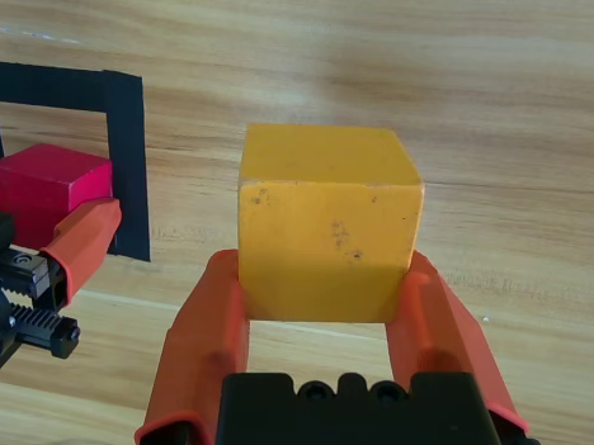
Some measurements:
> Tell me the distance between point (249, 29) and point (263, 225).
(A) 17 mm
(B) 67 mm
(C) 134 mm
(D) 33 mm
(C) 134 mm
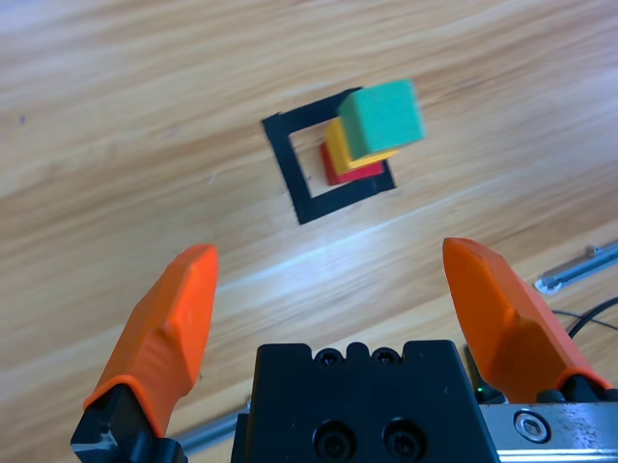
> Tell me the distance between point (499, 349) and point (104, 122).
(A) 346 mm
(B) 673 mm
(A) 346 mm
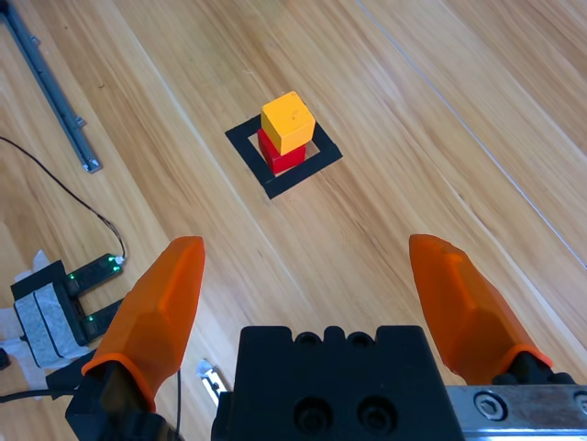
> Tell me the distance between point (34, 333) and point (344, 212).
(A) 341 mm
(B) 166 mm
(A) 341 mm
